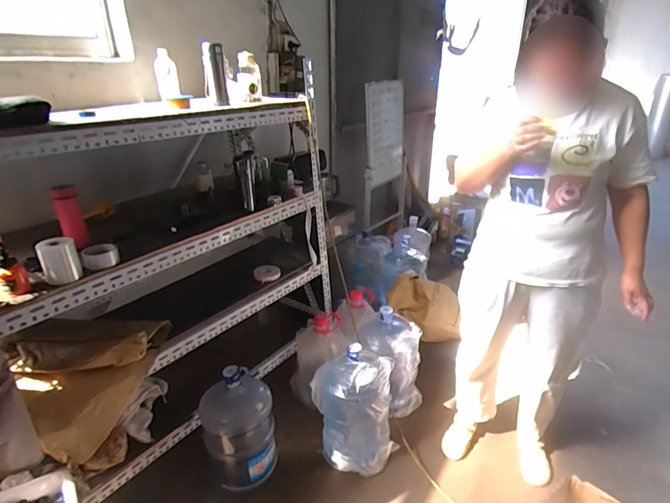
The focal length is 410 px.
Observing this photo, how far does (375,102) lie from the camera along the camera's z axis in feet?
8.198

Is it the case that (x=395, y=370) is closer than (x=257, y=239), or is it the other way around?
(x=395, y=370)

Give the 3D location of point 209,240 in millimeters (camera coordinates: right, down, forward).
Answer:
(-418, -35, 1363)

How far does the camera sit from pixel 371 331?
1789mm

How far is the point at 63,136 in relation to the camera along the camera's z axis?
0.926m

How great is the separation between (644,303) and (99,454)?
1701mm

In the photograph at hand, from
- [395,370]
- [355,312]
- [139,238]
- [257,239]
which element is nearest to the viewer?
[139,238]

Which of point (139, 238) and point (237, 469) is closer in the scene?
point (139, 238)

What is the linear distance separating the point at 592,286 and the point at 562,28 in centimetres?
72.7

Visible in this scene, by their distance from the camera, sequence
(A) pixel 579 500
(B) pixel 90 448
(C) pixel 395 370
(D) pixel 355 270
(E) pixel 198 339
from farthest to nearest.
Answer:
1. (D) pixel 355 270
2. (C) pixel 395 370
3. (E) pixel 198 339
4. (B) pixel 90 448
5. (A) pixel 579 500

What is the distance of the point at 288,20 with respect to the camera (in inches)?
81.00

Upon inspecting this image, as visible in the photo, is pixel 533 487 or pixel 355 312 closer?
pixel 533 487

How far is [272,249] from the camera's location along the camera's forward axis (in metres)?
2.036

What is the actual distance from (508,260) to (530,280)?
0.086 metres

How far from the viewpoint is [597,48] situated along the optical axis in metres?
1.032

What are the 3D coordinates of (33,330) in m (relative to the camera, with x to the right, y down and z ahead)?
(-0.909, 0.238, 1.232)

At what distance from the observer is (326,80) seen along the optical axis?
2507mm

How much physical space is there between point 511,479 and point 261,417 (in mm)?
983

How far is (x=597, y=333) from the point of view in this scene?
2403 mm

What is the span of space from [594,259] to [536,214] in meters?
0.226

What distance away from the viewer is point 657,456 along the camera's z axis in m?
1.670

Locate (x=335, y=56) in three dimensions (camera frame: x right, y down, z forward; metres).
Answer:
(0.000, -1.180, 2.475)

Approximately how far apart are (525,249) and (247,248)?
1330mm
